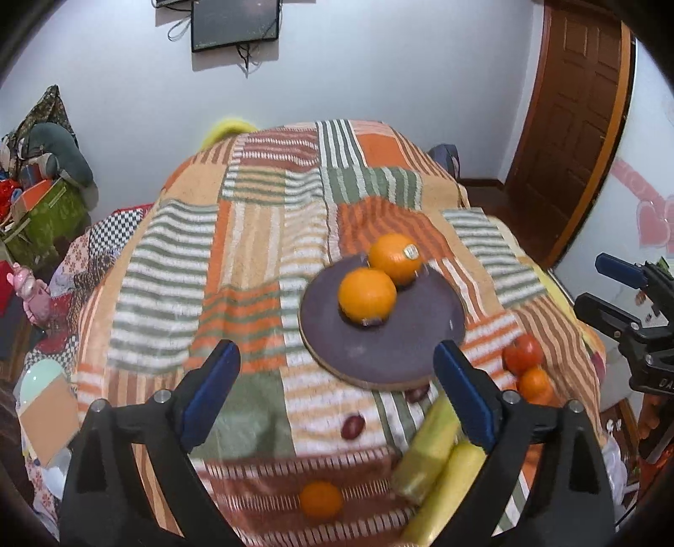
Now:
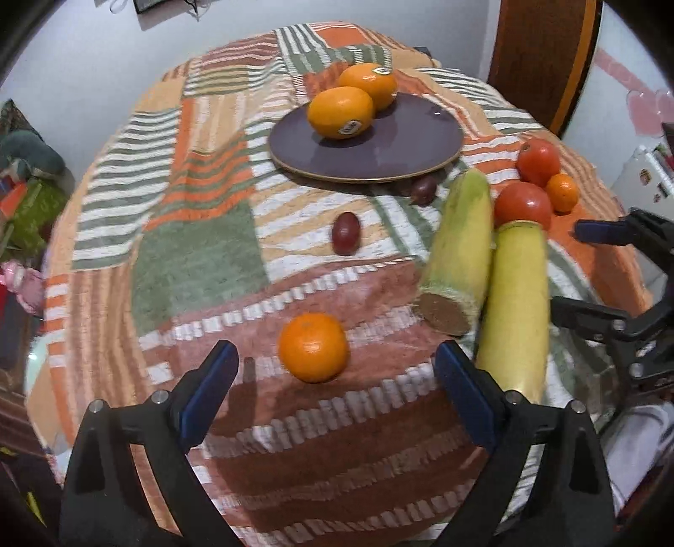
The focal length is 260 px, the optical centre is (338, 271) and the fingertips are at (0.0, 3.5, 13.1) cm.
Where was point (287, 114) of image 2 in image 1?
[318, 273]
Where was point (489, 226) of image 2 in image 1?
[451, 441]
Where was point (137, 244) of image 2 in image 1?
[175, 372]
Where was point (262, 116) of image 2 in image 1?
[295, 268]
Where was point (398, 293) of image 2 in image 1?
[379, 473]
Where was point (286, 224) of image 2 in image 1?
[309, 405]
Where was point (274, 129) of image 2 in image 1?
[305, 296]
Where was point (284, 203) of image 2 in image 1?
[309, 386]
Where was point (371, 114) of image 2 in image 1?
[392, 306]
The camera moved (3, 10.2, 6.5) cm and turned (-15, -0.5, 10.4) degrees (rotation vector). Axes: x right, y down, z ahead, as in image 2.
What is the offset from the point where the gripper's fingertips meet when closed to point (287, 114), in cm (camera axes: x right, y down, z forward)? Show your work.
In image 1: (318, 273)
Lens distortion: too large to triangulate
Depth: about 25.3 cm
Right of the camera: about -5.8 cm
Down from the camera: about -17.9 cm
Offset = (right, down, depth) - fingertips = (-5.8, -17.9, 25.3) - (0.0, 3.5, 13.1) = (-5.8, -21.4, 12.2) cm
Would the fingertips close on that exact spot? no
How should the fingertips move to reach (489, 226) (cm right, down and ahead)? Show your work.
In image 1: (451, 441)
Lens distortion: too large to triangulate
Depth: about 13.1 cm
Right of the camera: about 8.8 cm
Down from the camera: about -2.6 cm
Offset = (right, down, depth) - fingertips = (8.8, -2.6, 13.1) - (0.0, 3.5, 13.1) = (8.8, -6.1, 0.0) cm
Would the fingertips close on that exact spot? no
